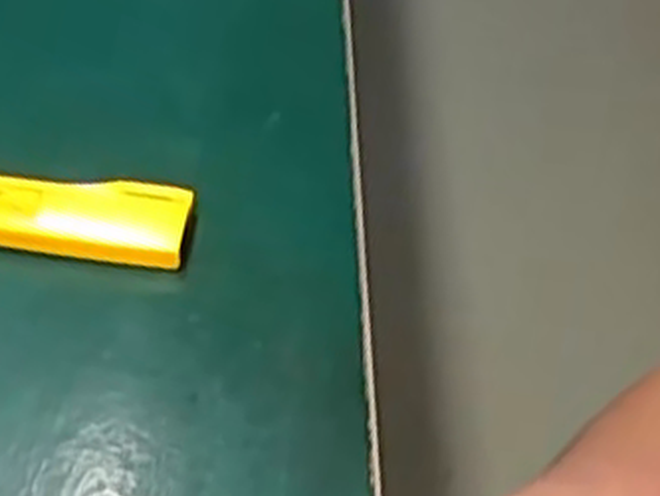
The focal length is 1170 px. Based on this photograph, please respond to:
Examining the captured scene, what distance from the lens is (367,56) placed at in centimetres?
141.6

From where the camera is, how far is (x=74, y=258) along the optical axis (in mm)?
299

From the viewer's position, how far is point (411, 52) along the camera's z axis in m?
1.416

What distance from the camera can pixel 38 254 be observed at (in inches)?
11.78

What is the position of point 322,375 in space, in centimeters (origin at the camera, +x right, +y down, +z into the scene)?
(-0.2, 3.1, 28.4)

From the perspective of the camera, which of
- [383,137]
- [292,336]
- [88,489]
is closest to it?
[88,489]

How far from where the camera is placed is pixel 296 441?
0.272 meters

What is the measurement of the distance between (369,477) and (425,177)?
1.296m

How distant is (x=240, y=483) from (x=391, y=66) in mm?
1200

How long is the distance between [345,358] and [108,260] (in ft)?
0.215

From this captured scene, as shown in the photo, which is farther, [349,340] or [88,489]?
[349,340]

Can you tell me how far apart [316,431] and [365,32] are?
1.162m

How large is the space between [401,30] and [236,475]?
1.173m

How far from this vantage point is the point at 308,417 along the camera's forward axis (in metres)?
0.276

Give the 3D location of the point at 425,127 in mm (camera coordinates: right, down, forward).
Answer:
(119, -151, 1498)

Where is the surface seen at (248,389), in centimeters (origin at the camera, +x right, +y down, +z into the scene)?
(-1.9, 3.4, 27.7)

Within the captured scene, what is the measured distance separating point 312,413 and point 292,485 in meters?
0.019

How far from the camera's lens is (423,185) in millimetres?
1561

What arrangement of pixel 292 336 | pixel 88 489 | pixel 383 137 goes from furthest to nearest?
1. pixel 383 137
2. pixel 292 336
3. pixel 88 489

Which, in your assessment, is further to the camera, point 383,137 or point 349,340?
point 383,137

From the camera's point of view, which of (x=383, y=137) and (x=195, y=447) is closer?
(x=195, y=447)

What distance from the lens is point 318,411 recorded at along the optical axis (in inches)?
10.91

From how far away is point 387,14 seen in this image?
1.379m
